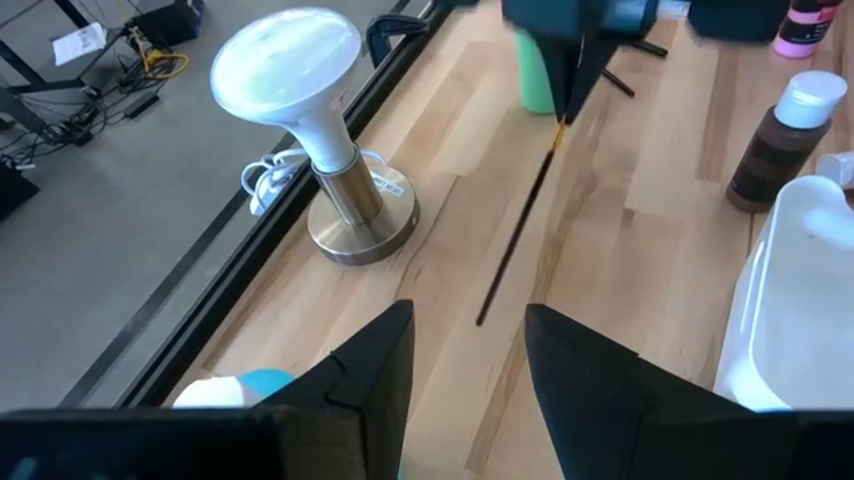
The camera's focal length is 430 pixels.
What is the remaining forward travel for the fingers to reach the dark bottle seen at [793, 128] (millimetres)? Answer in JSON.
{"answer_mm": 170}
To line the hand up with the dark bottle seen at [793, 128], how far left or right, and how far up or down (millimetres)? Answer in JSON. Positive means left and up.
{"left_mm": -207, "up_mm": 33}
